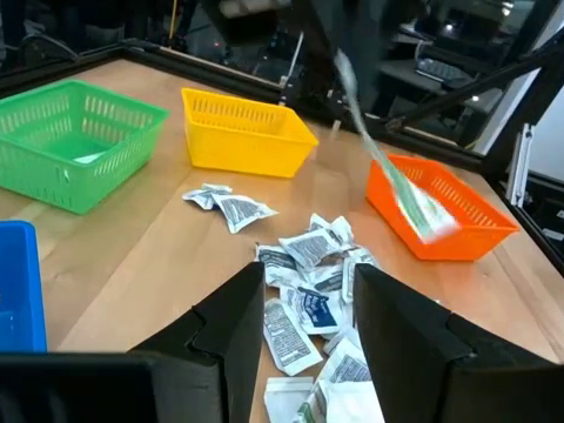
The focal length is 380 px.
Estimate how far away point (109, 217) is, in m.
0.315
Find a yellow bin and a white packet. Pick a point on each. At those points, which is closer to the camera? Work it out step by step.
Yellow bin: pixel (249, 136), depth ≈ 41.0 cm
White packet: pixel (296, 356), depth ≈ 24.2 cm
Compare the depths: 24.2 < 41.0
Closer: white packet
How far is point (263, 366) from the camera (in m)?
0.236
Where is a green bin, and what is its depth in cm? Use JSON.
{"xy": [61, 139], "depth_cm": 39.2}
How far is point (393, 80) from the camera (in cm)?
132.9
